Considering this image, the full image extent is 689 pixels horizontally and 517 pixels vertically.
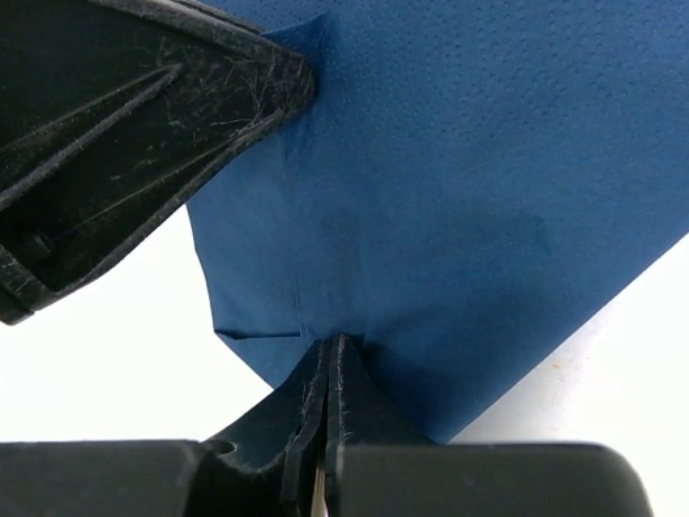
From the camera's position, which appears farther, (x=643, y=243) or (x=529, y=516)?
(x=643, y=243)

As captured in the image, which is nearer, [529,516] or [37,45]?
[529,516]

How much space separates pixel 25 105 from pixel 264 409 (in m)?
0.069

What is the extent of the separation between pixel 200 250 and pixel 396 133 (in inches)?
3.03

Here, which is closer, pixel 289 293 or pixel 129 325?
pixel 289 293

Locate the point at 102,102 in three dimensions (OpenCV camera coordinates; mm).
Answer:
(-47, -30, 101)

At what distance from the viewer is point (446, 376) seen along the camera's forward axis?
0.410ft

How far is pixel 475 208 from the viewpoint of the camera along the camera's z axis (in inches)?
4.42

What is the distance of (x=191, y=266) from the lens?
0.170m

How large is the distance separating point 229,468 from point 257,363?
0.123 meters

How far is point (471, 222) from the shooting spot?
114mm

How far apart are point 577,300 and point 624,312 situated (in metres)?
0.014

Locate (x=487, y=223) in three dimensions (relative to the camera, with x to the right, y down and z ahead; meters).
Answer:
(0.031, -0.007, 0.112)

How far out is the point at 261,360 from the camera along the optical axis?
160 millimetres

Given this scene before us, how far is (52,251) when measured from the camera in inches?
4.16

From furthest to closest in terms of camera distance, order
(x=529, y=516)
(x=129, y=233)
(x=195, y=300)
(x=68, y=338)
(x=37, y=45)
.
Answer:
(x=68, y=338) → (x=195, y=300) → (x=129, y=233) → (x=37, y=45) → (x=529, y=516)

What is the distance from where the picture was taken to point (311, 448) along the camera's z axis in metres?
0.075

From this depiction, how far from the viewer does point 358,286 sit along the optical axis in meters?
0.136

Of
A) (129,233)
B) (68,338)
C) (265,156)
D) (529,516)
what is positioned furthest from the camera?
(68,338)

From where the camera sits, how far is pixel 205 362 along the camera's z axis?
0.177 meters

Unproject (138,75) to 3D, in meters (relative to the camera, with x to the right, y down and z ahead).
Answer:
(-0.040, -0.036, 0.103)

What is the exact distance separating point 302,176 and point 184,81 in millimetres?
39

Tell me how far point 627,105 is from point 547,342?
5.1 centimetres
